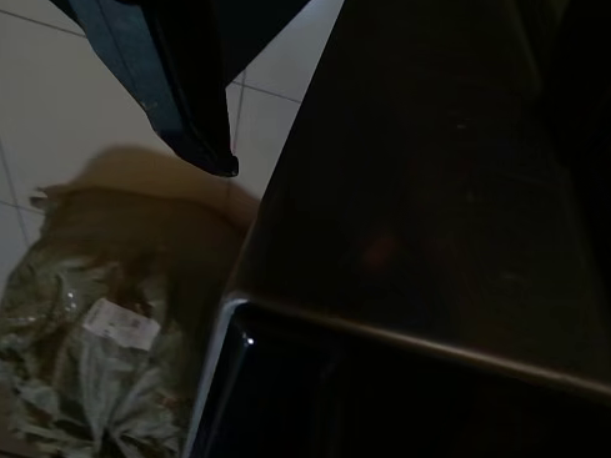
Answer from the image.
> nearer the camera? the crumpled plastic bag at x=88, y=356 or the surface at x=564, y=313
surface at x=564, y=313
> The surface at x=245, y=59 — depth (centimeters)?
78.9
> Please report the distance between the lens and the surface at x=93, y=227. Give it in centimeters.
88.2
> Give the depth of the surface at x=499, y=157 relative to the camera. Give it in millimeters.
94
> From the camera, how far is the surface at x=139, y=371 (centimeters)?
79.2
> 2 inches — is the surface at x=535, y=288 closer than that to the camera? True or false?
false
